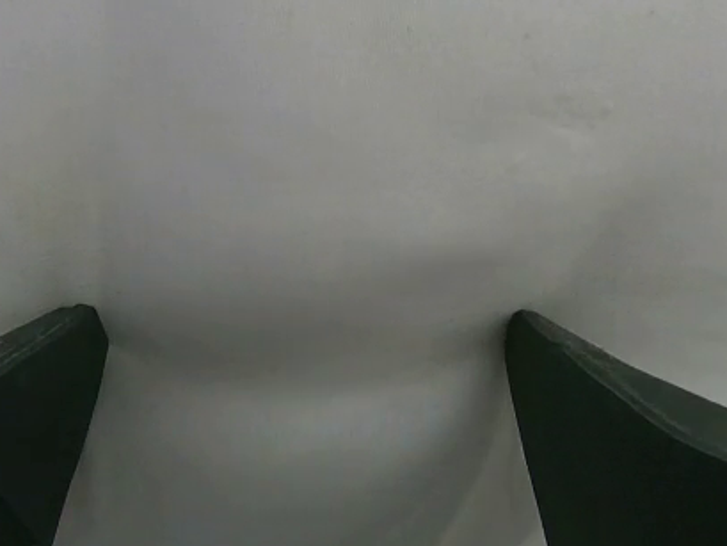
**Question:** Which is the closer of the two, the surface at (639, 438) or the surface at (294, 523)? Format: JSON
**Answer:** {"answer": "surface at (639, 438)"}

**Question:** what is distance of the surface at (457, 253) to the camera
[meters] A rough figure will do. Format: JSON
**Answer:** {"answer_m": 0.14}

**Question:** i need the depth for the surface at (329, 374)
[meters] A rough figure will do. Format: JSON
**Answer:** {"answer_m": 0.15}

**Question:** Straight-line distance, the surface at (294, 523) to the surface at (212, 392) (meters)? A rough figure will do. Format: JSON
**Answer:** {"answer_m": 0.04}

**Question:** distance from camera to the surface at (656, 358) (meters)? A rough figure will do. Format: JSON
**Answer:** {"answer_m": 0.16}

